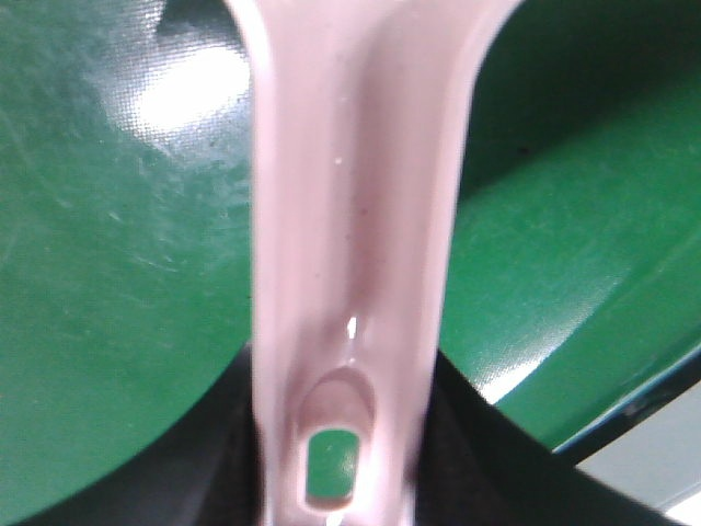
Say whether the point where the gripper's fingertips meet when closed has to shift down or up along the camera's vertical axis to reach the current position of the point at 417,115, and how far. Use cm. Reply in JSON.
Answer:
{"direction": "up", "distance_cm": 5.3}

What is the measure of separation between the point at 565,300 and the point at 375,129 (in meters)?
0.12

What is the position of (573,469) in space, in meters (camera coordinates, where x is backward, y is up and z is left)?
(-0.071, -0.030, -0.031)

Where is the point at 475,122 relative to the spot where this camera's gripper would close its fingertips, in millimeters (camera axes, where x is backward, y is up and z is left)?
(-33, 63, -40)

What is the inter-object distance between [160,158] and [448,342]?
0.398 feet

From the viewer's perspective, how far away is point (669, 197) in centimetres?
16.6

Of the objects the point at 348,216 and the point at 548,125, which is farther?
the point at 548,125

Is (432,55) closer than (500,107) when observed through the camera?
Yes

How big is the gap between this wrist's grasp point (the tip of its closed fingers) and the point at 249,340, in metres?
0.09

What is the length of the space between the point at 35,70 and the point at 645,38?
160mm

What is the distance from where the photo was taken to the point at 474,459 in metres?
0.07

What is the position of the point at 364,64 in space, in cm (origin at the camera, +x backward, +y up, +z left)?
(-10.0, 3.2, -0.5)

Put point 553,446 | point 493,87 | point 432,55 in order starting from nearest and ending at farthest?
point 432,55 < point 493,87 < point 553,446

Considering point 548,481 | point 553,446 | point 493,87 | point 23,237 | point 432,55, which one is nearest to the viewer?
point 548,481

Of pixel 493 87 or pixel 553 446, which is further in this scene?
pixel 553 446

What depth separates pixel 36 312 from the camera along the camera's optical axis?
19.9cm

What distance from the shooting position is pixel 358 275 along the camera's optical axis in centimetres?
10.6

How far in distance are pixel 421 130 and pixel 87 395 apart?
7.57 inches

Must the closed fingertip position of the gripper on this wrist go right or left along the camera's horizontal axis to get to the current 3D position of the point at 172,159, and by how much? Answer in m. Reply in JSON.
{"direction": "left", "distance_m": 0.048}

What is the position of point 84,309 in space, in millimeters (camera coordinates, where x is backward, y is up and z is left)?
(-198, -26, 91)

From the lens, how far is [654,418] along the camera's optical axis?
0.672ft

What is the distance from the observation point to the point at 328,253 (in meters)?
0.11

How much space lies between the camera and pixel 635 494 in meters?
0.20

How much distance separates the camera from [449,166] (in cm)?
11.5

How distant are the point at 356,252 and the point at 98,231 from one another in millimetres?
108

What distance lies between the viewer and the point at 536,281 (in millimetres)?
186

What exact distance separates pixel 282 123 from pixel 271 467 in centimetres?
5.9
